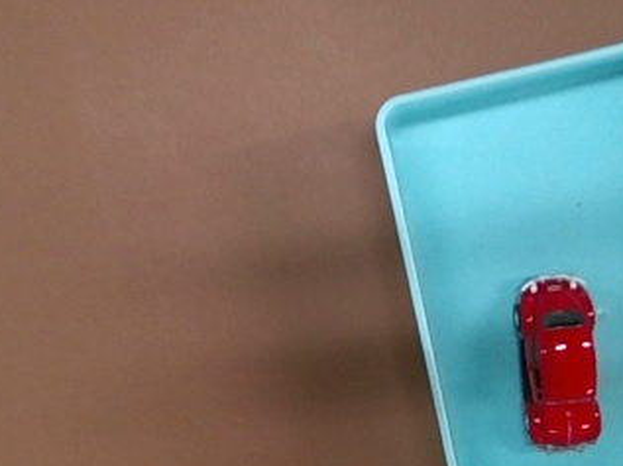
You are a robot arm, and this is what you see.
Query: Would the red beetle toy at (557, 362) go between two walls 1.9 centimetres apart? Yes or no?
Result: No.
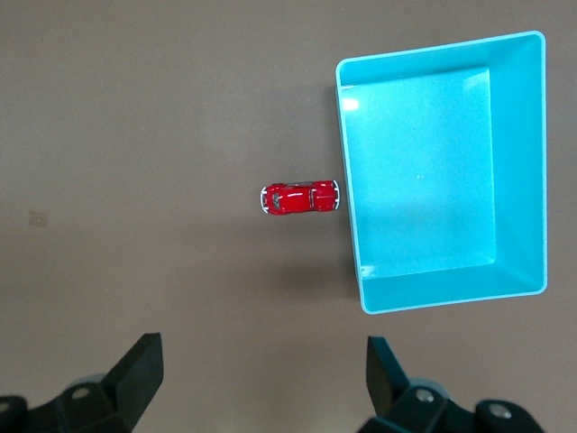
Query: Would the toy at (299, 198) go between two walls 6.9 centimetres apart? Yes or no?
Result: Yes.
